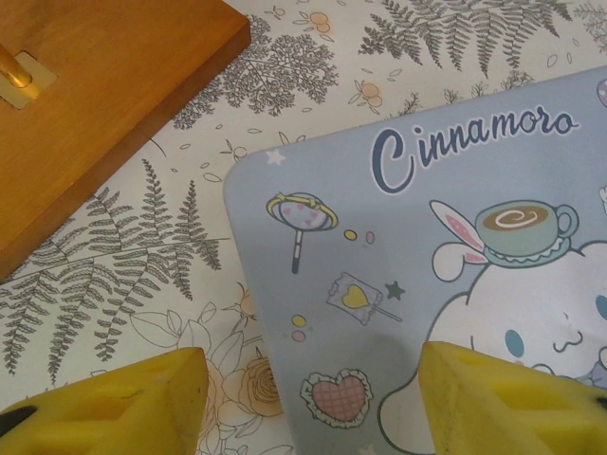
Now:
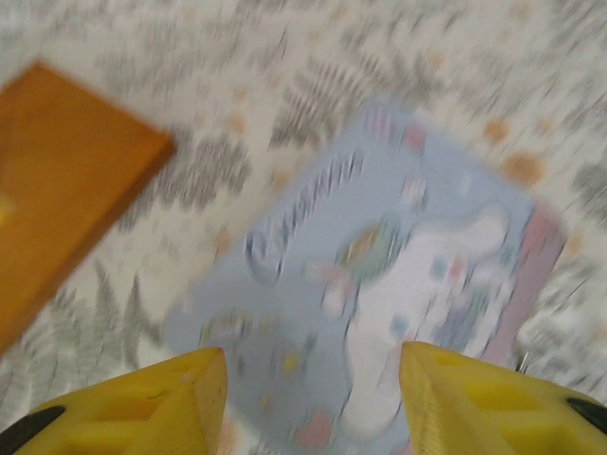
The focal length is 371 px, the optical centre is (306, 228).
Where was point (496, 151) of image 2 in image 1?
out of view
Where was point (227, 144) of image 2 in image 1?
[309, 44]
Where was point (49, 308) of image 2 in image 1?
[86, 208]
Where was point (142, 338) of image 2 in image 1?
[196, 258]
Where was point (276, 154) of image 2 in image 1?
[366, 65]
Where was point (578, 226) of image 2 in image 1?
out of view
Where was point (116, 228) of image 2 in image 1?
[171, 125]
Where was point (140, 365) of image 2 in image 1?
[192, 289]
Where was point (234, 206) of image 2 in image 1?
[315, 116]
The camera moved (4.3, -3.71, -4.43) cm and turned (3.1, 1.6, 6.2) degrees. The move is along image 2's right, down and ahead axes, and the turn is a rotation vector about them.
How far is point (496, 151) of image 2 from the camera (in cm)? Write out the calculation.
Same point in image 1: out of view, so can't triangulate
Estimated depth: about 29.4 cm
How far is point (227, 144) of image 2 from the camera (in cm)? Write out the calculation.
Same point in image 1: (309, 44)
Lens distortion: small
Without the rotation = (309, 44) rotated by (-3.1, -1.6, -6.2) degrees = (280, 69)
Shift in y = 69 - 144 = -75 px
Pixels from centre = 69 - 228 = -159 px
Depth = (focal length * move down - pixels from centre * move ahead) / shift = (371 * (-3.71) - (-159) * (-4.43)) / (-75) = (-1376.41 - 704.37) / (-75) = -2080.78 / (-75) = 27.7 cm
